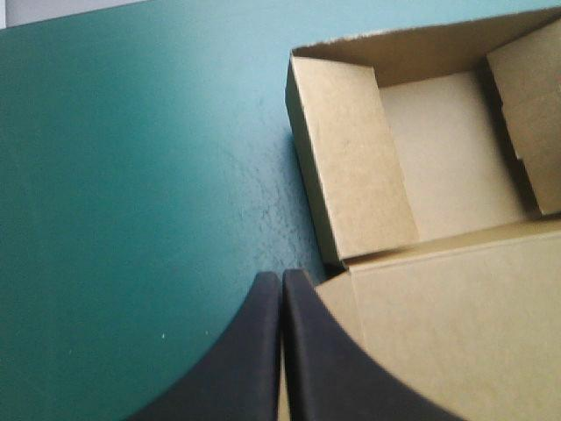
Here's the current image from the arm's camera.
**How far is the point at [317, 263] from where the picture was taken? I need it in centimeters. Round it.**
44 cm

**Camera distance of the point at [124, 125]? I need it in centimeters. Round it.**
51 cm

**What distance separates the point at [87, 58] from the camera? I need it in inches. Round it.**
22 in

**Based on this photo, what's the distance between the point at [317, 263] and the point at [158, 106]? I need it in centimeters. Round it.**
26 cm

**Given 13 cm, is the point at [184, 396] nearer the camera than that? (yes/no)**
yes

